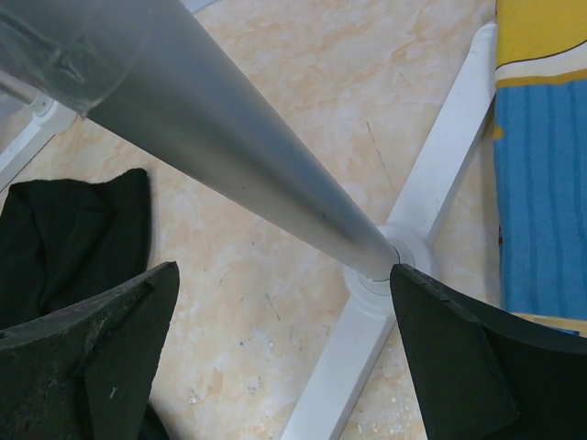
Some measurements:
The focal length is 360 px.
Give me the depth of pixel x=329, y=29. 34.0 cm.
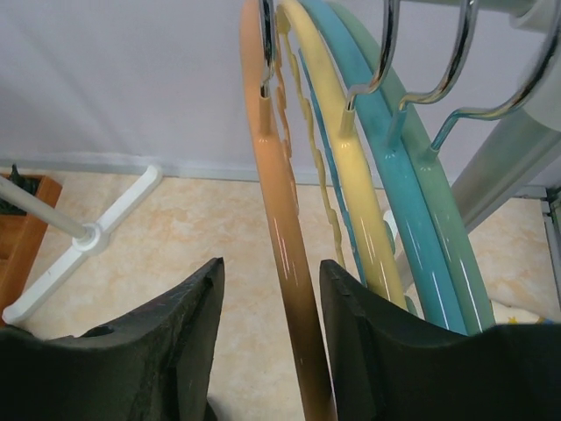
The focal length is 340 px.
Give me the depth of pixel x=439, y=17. 36.7 cm.
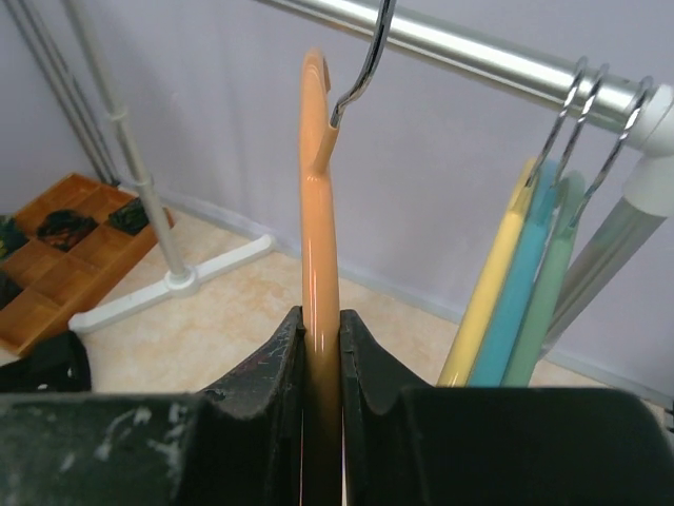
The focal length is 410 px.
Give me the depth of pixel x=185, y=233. 83.7 cm.
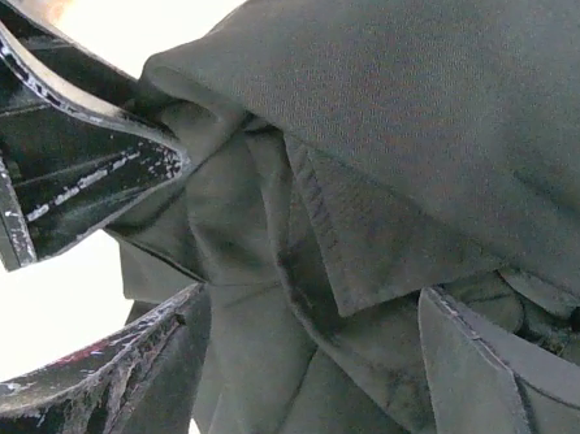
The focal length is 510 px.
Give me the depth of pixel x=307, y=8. 13.7 cm.
